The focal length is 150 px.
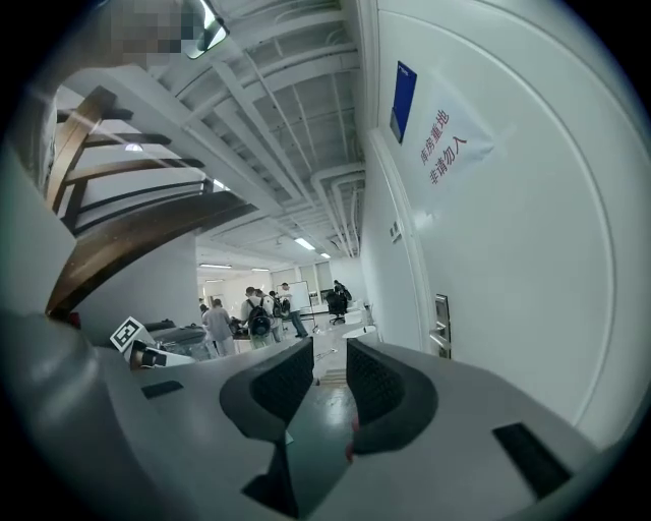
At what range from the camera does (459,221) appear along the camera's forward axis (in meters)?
0.30

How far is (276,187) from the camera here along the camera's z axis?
1.83 m

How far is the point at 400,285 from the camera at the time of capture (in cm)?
96.7

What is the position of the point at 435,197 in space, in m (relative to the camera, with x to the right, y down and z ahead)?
(0.314, -0.195, 0.375)

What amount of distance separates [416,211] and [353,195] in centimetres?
129.9

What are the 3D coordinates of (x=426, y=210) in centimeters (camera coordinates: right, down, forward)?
(33.0, -18.2, 44.9)

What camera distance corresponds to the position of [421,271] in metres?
0.58

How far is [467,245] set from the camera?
289mm

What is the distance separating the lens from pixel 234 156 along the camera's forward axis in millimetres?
1099

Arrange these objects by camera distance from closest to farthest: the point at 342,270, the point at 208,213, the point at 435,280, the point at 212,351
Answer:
the point at 435,280 < the point at 212,351 < the point at 208,213 < the point at 342,270

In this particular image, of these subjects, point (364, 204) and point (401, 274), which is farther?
point (364, 204)

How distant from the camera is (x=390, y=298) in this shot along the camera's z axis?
1406mm

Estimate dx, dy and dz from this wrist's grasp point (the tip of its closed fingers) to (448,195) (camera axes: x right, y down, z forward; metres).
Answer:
(0.313, -0.229, 0.209)

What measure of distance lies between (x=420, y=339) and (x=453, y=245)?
0.50 meters

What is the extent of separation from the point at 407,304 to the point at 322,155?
1622 mm

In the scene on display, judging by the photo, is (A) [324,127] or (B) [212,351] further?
(A) [324,127]

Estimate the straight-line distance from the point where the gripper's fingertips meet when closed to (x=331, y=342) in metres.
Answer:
3.98

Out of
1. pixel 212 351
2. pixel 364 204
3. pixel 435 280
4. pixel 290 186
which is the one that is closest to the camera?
pixel 435 280

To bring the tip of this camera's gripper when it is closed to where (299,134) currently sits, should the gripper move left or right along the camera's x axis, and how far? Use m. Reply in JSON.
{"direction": "left", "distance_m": 0.256}

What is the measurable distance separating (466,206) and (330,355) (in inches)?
133.66

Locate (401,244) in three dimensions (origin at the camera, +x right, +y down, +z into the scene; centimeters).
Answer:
(40.0, -10.8, 79.5)

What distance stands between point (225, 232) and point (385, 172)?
262.2 cm

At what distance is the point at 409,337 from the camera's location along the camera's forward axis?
87.5 centimetres

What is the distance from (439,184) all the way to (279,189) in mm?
1994

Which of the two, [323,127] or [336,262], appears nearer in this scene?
[323,127]

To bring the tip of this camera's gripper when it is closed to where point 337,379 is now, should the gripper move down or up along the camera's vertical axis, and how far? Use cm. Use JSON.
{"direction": "down", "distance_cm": 156.4}

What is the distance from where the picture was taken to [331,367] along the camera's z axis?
97.36 inches
